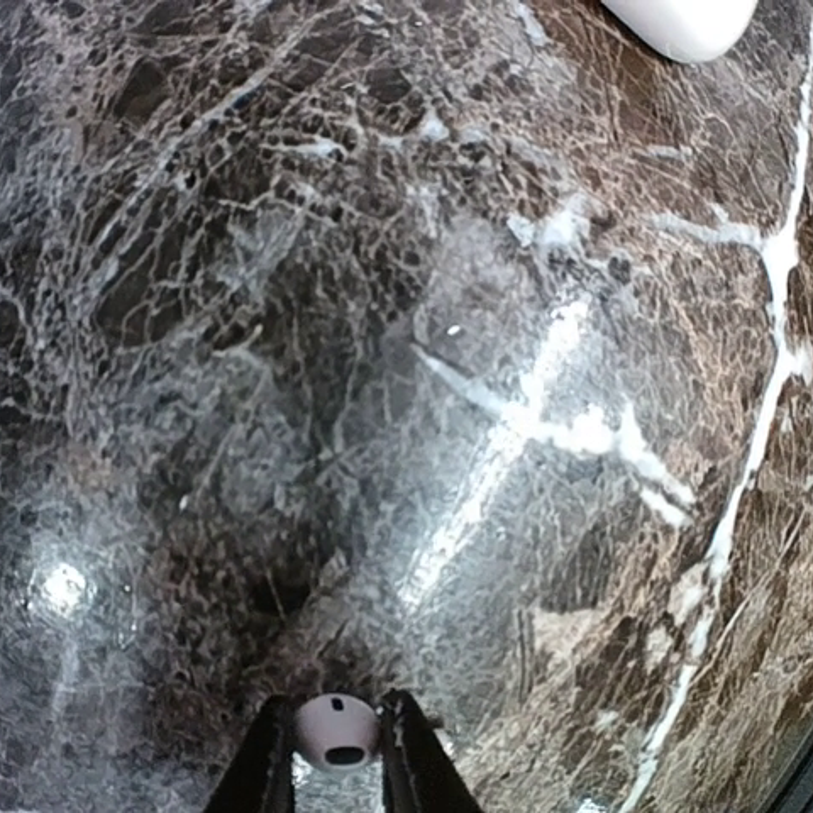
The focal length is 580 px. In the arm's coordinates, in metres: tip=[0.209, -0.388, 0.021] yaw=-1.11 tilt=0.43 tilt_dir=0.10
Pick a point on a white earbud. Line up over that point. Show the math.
White earbud: pixel (334, 724)
Going straight down, the gripper lands at: (334, 700)
Gap right in the image ≈ -0.003 m
Gap up in the image ≈ 0.005 m (measured parallel to the ground, though from here the point appears below the landing spot)
Image right, in the arm's axes = (cos(yaw), sin(yaw)) = (cos(-1.11), sin(-1.11)) = (0.445, -0.896)
Image up, in the arm's axes = (-sin(yaw), cos(yaw)) = (0.896, 0.445)
Move = gap right · image right + gap up · image up = -0.003 · (0.445, -0.896) + 0.005 · (0.896, 0.445) = (0.003, 0.005) m
Goal = tip + move = (0.209, -0.388) + (0.003, 0.005) = (0.212, -0.383) m
Distance to move = √(0.003² + 0.005²) = 0.006 m
Lined up already (within 0.02 m)? 0.006 < 0.02, so yes
